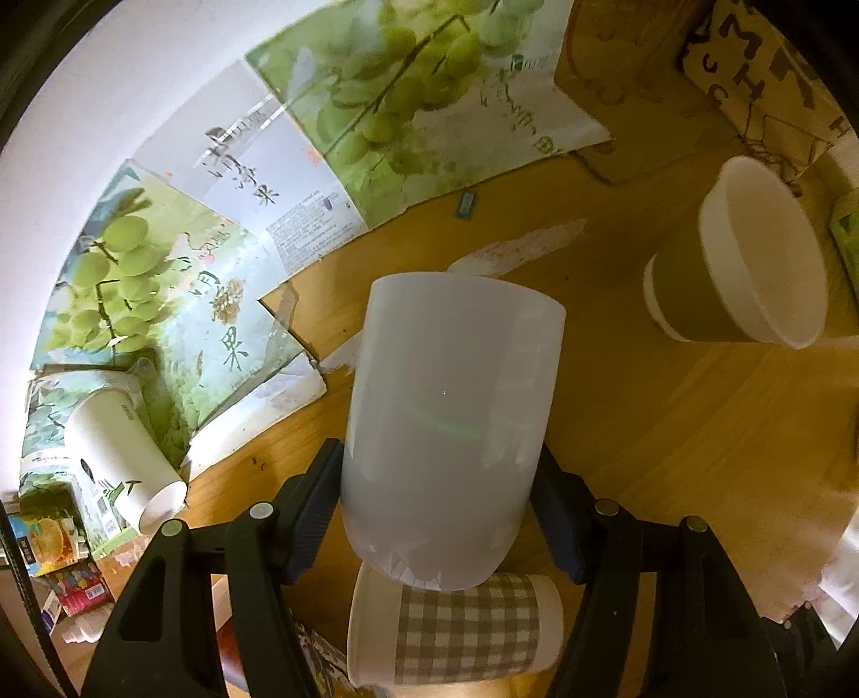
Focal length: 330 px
Question: To grasp the plain white cup at (457, 360), what opening width is needed (inches)?
Answer: 2.2 in.

Question: what depth is the plain white cup at (457, 360) at
Measure in inches.
Answer: 3.0 in.

